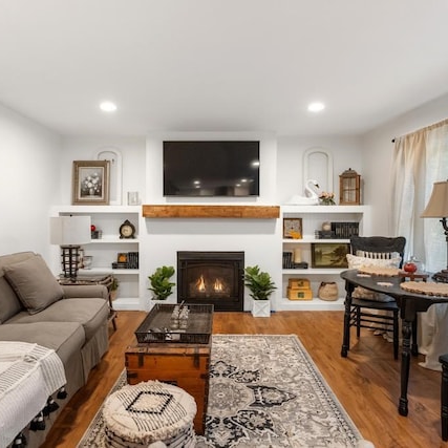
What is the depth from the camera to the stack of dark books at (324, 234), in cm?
465.6
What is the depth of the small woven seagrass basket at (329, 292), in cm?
464.8
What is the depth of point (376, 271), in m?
2.88
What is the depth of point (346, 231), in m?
4.68
